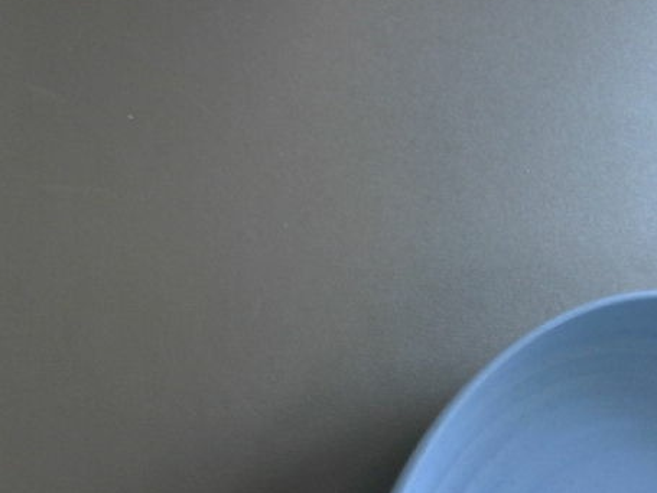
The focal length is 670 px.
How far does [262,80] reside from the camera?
0.209 m

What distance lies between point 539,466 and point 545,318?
4.8 cm

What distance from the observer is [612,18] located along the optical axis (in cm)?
27.4

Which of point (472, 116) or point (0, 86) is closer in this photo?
point (0, 86)

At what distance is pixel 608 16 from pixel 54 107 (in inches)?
8.31

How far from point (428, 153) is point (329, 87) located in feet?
0.127

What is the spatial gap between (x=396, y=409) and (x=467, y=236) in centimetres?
6.2

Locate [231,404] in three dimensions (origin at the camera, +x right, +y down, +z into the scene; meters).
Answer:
(-0.026, 0.042, 0.178)

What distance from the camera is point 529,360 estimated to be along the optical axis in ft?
0.623

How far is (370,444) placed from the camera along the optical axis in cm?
19.0

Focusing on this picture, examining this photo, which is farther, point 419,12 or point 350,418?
point 419,12

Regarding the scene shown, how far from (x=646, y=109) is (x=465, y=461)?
16.1cm

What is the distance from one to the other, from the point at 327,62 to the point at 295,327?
0.087 meters

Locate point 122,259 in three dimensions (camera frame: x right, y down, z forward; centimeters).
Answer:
(-5.6, 0.3, 17.8)

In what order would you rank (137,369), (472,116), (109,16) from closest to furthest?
(137,369), (109,16), (472,116)

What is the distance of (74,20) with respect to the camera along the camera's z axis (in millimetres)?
192

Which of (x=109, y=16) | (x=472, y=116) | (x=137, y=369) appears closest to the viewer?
(x=137, y=369)

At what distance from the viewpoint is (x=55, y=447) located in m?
0.159

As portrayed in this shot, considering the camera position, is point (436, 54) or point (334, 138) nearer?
point (334, 138)

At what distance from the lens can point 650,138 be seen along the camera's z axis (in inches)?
10.39

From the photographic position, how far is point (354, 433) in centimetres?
18.9

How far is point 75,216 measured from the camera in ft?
0.579

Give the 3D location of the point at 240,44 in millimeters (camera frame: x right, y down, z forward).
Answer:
(-27, -62, 210)
